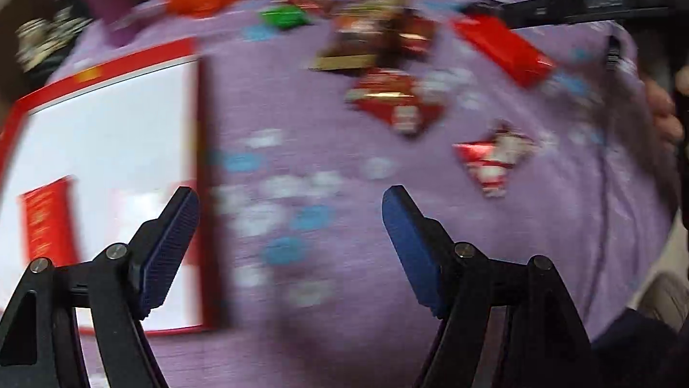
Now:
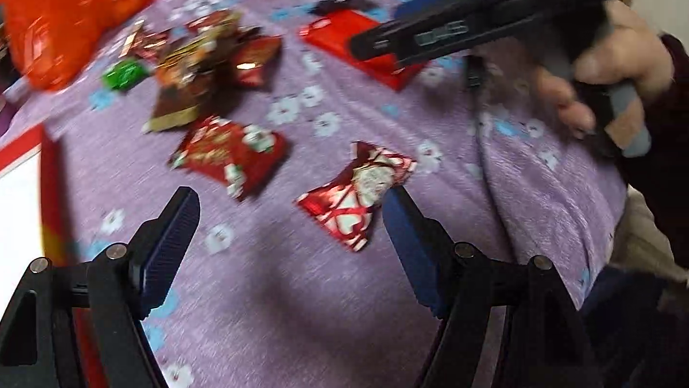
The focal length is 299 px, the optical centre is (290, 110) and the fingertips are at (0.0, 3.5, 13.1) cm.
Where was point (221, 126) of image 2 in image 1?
[394, 76]
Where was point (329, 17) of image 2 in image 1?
[476, 18]
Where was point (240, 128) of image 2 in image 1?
[414, 80]
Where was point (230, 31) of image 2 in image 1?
[403, 3]
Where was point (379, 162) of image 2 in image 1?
[516, 134]
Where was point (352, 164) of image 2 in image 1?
[493, 133]
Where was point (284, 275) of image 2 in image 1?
[431, 207]
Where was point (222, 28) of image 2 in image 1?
out of view
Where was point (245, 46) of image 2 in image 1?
[406, 21]
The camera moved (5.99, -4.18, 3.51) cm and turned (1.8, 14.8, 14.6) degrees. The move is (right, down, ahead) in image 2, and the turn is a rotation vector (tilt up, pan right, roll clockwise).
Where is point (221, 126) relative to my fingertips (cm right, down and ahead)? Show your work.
Match in image 1: (394, 76)
Lens distortion: too large to triangulate
Depth ≈ 19.1 cm
Right of the camera = (x − centre x) × depth / focal length = (221 − 290) × 19.1 / 299 = -4.4 cm
Down from the camera = (y − centre y) × depth / focal length = (126 − 110) × 19.1 / 299 = 1.0 cm
From the fingertips = (right, down, depth) − fingertips = (-4.4, 1.0, 19.1) − (0.0, 3.5, 13.1) = (-4.4, -2.5, 6.0) cm
Between the fingers? no
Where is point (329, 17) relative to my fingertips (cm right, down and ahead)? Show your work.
Match in image 1: (476, 18)
Lens distortion: too large to triangulate
Depth ≈ 28.0 cm
Right of the camera ≈ 3.8 cm
Down from the camera ≈ -9.1 cm
From the fingertips = (right, down, depth) − fingertips = (3.8, -9.1, 28.0) − (0.0, 3.5, 13.1) = (3.8, -12.6, 14.9) cm
Between the fingers? no
